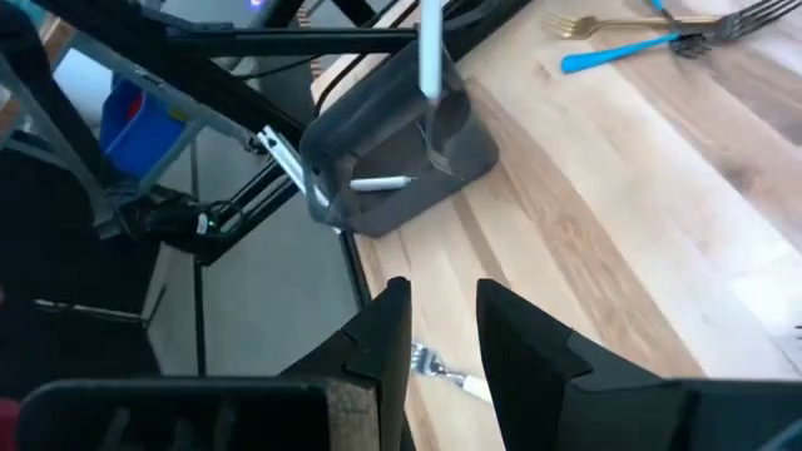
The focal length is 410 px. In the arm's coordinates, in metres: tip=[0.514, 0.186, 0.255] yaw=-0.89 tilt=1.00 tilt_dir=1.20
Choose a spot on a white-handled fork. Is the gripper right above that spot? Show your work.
White-handled fork: at (441, 366)
Spot straight below the gripper: (636, 380)
Error right in the image ≈ -0.154 m
Error up in the image ≈ 0.021 m
Image right, in the arm's axes = (cos(yaw), sin(yaw)) = (cos(-0.89), sin(-0.89)) = (0.629, -0.777)
Image up, in the arm's axes = (-sin(yaw), cos(yaw)) = (0.777, 0.629)
Move = error right × image right + error up × image up = -0.154 × (0.629, -0.777) + 0.021 × (0.777, 0.629) = (-0.081, 0.133) m
Target = tip + move = (0.514, 0.186) + (-0.081, 0.133) = (0.433, 0.319) m
Distance to move = √((-0.081)² + 0.133²) = 0.156 m
Lined up (within 0.02 m)? 0.156 ≥ 0.02, so no
